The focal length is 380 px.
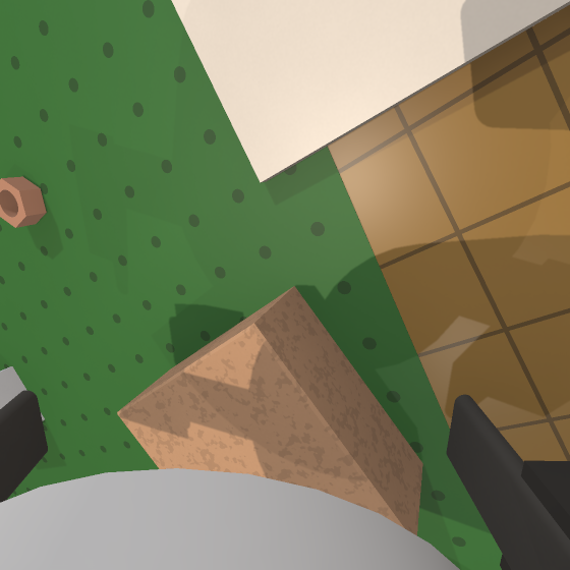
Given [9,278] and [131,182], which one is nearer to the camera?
[131,182]

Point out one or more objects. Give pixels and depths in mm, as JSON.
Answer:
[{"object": "box", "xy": [280, 414], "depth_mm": 97}, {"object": "nut", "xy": [25, 202], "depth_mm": 140}]

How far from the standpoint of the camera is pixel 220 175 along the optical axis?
114mm

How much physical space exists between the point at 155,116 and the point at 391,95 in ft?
0.235

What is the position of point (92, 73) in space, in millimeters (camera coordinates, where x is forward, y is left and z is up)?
(120, 61, 67)

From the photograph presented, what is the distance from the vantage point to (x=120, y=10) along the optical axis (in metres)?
0.109

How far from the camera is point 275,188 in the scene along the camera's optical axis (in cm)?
10.9

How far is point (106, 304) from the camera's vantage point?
153 millimetres

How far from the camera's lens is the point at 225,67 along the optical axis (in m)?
0.099

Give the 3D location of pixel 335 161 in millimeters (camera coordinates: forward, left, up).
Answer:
(101, -13, 33)

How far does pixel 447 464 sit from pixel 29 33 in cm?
19.4

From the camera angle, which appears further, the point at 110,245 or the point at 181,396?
the point at 110,245

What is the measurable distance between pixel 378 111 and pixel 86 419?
0.618 feet

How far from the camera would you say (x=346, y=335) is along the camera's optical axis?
0.116 m

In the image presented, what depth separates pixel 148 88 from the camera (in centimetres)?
11.4

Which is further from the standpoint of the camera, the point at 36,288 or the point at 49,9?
the point at 36,288

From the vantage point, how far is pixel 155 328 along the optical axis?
0.147 meters

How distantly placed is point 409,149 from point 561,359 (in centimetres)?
6.6
